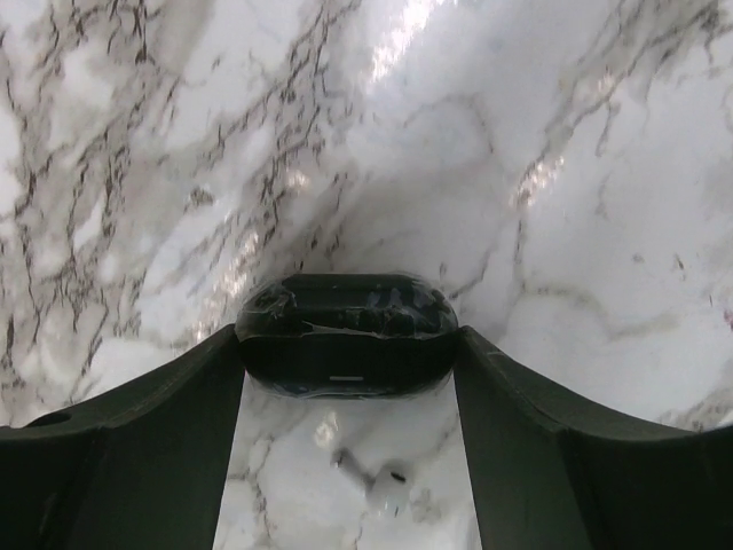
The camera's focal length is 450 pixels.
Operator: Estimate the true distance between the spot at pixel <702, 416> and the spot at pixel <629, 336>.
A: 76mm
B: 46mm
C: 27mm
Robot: B
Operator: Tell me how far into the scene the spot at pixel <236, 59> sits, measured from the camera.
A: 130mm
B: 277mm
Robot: A
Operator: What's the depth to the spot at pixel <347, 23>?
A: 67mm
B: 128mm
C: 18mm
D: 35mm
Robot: B
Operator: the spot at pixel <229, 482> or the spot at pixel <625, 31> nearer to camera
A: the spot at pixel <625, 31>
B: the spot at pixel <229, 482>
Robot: A
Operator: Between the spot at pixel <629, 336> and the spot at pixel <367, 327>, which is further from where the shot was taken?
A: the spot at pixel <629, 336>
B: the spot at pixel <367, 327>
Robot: A
